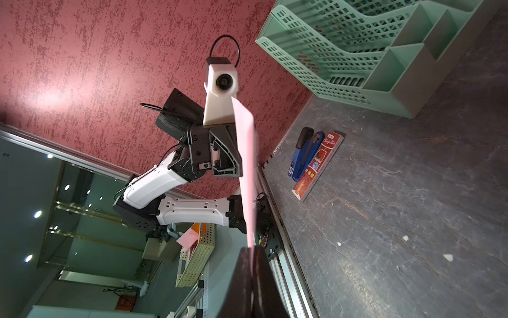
hand lateral shift for the red narrow box at x=332, y=140 (m) = 0.21 to the right
axial distance tip to the red narrow box at x=332, y=140 (m) = 0.38
